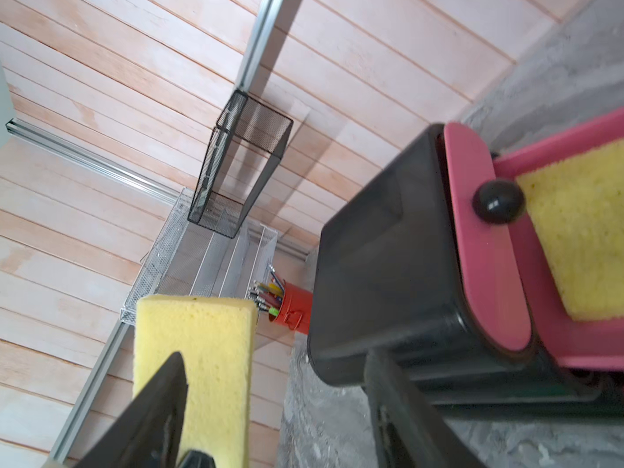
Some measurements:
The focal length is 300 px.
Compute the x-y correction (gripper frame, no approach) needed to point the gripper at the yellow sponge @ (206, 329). 4.3 cm to the left, then 5.1 cm down.
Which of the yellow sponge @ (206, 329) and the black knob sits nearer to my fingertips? The yellow sponge.
